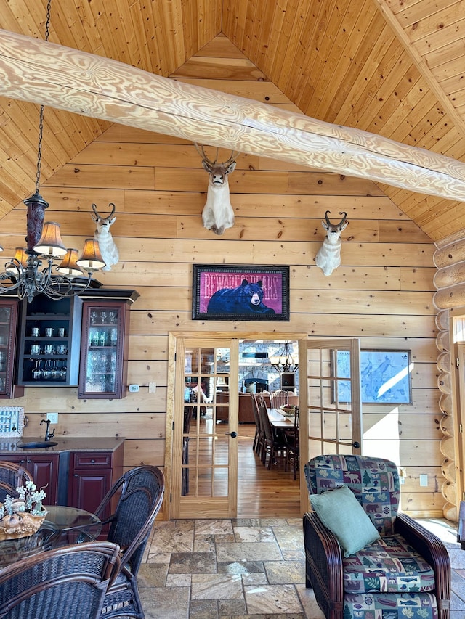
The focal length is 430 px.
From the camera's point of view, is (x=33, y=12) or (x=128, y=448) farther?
(x=128, y=448)

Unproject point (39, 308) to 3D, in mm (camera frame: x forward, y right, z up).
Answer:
(4551, -2035, 8)

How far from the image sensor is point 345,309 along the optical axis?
199 inches

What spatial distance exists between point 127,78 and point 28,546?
239 cm

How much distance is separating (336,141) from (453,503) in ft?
13.7

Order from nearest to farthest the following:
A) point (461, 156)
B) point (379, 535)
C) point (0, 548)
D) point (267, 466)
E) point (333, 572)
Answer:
point (0, 548) → point (333, 572) → point (379, 535) → point (461, 156) → point (267, 466)

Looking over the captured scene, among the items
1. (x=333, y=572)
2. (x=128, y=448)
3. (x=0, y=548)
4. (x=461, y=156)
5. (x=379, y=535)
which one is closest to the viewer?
(x=0, y=548)

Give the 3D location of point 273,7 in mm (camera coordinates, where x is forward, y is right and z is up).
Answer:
(4234, 403, 2966)

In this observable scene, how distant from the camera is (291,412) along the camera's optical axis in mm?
7695

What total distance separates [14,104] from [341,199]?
3530mm

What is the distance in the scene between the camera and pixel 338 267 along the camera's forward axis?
507 centimetres

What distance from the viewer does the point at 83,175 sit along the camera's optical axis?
5.00 meters

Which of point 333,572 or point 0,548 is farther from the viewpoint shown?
point 333,572

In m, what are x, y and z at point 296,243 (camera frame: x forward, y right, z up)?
(5.09, 0.76, 0.78)

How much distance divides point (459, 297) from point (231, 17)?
13.1ft

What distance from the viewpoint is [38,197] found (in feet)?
8.80

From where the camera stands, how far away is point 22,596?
1558mm

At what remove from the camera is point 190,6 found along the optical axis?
14.4 feet

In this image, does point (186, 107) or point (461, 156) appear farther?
point (461, 156)

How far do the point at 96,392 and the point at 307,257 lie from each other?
2.79 m

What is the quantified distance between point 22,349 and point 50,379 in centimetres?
41

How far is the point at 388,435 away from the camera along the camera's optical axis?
4.93 meters

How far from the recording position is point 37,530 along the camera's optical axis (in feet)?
7.52
